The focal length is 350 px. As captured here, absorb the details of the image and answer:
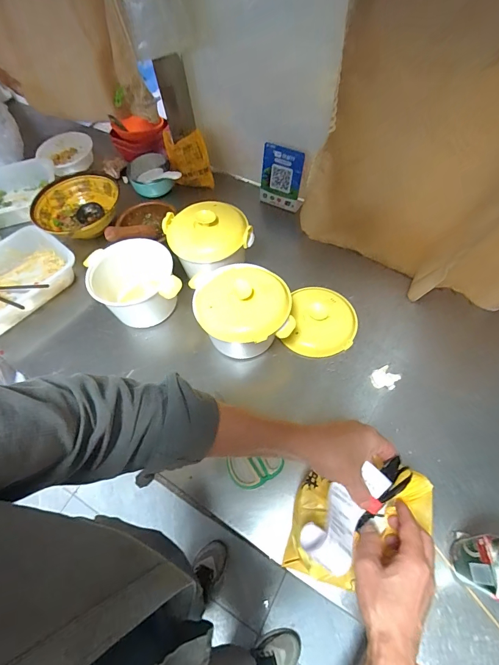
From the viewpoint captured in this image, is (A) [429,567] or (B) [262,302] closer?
(A) [429,567]

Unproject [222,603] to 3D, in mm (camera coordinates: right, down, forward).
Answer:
(-88, 882, 1131)

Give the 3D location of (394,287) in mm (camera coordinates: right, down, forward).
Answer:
(347, -107, 829)

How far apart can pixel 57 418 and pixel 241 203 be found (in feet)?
2.721

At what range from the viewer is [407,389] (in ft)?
2.241

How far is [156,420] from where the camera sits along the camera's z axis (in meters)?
0.340

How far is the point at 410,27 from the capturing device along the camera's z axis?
511mm

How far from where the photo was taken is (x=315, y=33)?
39.74 inches

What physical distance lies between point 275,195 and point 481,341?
648mm

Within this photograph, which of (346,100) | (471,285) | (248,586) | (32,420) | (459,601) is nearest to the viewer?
(32,420)

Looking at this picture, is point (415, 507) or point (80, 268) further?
point (80, 268)

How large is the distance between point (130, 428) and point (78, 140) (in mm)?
1199

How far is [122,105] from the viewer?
3.149ft

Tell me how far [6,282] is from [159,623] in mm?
856

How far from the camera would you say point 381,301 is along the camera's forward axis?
810 millimetres

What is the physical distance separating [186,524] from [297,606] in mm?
439

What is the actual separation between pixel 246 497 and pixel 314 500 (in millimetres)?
169

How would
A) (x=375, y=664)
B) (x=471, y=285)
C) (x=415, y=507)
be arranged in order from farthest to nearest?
(x=471, y=285) > (x=415, y=507) > (x=375, y=664)

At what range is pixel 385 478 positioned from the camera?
1.432 feet

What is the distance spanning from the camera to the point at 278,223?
96.1 centimetres

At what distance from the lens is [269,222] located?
3.186 feet

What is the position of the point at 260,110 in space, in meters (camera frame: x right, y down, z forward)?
(0.040, -0.830, 1.298)
